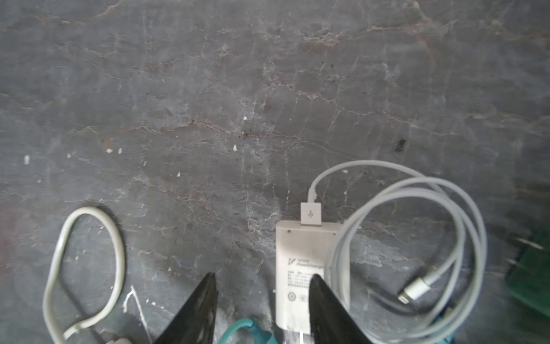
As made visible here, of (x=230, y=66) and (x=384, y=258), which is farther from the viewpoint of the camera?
(x=230, y=66)

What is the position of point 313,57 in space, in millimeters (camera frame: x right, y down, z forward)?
(38, -82, 146)

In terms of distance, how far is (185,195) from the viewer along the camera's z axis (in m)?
0.171

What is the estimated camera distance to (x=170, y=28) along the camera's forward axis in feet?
0.598

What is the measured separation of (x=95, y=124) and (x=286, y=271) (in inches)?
9.20

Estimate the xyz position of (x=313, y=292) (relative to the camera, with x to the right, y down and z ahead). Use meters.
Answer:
(0.022, 0.050, 0.085)

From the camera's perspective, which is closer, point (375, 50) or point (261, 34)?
point (375, 50)

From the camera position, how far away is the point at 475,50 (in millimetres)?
121

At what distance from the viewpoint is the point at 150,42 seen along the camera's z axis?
7.40 inches

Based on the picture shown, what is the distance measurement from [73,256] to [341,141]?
11.24 inches

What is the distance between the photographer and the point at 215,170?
0.164m

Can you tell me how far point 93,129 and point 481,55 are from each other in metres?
0.327

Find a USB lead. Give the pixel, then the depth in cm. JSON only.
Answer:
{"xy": [366, 162], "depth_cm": 13.4}

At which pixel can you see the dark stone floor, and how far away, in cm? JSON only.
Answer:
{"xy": [208, 104], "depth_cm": 16.8}

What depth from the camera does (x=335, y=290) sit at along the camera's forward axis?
0.112 metres

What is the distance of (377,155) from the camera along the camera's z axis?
5.22 inches

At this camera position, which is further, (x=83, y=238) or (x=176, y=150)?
(x=83, y=238)

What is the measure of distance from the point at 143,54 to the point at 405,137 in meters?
0.237

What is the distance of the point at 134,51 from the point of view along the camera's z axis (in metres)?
0.193
